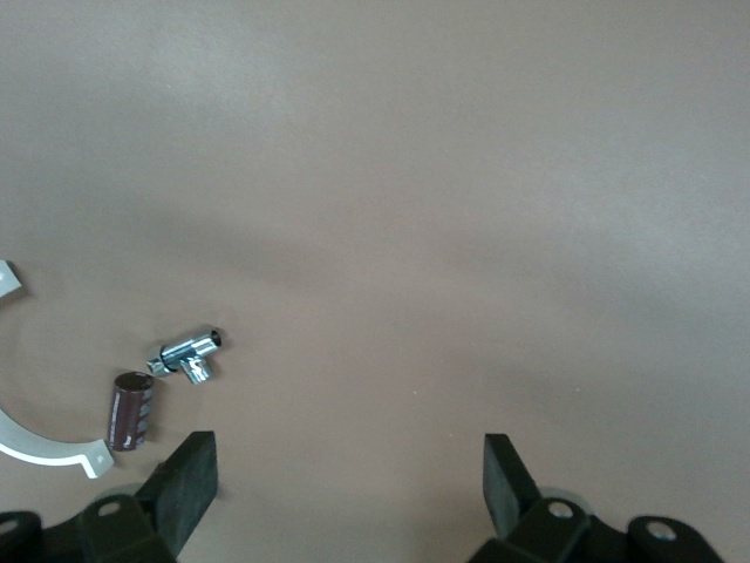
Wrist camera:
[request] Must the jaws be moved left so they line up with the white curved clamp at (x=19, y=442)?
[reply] yes
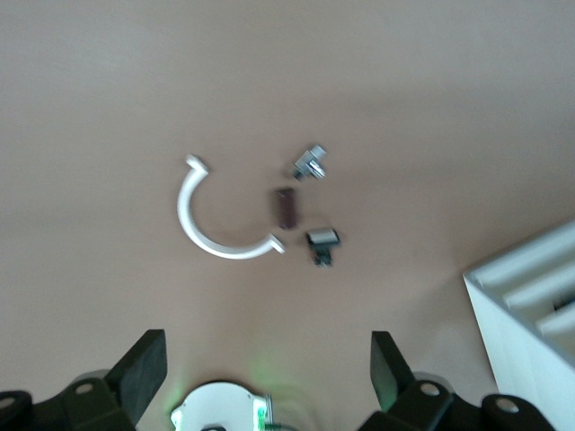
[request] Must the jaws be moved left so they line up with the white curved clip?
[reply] yes
